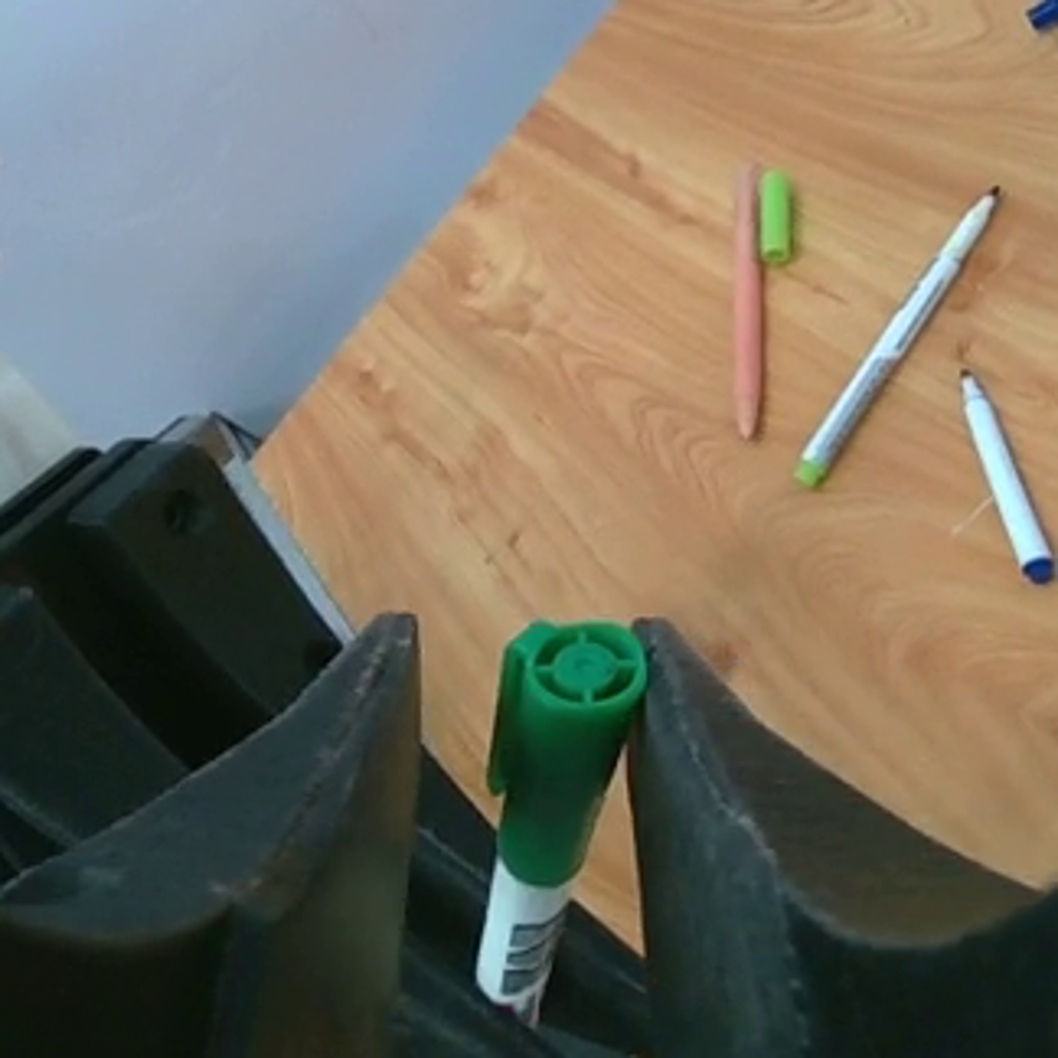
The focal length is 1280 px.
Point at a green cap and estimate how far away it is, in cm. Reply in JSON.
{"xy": [566, 677], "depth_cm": 12.7}
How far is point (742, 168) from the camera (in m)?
0.57
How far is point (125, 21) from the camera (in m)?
0.65
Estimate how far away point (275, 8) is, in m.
0.68
